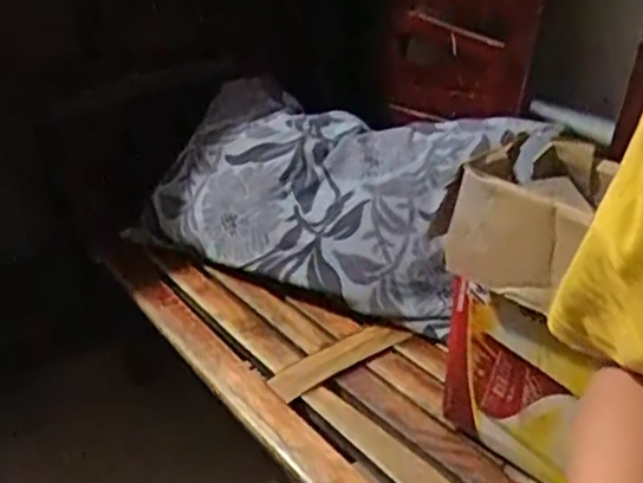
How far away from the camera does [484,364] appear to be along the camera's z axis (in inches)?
27.11

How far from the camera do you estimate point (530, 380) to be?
65.4 centimetres

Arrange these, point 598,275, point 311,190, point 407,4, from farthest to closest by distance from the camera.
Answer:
point 407,4, point 311,190, point 598,275

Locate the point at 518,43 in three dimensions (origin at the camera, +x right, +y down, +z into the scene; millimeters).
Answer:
(276, -278, 1066)

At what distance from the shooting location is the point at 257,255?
101.1cm

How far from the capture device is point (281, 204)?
3.379 ft

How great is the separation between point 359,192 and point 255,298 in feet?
0.637

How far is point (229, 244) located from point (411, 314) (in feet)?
0.930

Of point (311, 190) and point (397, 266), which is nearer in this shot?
point (397, 266)

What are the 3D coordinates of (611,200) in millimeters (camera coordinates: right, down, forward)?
(121, -17, 316)

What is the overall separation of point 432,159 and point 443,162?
18 mm

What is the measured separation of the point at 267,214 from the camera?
1023mm

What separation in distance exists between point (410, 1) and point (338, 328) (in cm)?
59.6

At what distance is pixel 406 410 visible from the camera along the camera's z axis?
2.623ft

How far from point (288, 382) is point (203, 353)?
123 millimetres

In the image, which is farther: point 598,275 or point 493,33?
point 493,33

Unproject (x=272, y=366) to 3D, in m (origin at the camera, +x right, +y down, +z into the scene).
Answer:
(-0.057, 0.145, 0.887)

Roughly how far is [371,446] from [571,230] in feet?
1.053

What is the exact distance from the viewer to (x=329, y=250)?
3.097 ft

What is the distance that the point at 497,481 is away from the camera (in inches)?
27.36

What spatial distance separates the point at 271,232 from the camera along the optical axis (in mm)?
1004

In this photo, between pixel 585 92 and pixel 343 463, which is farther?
pixel 585 92

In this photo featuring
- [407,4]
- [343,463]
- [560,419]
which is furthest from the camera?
[407,4]
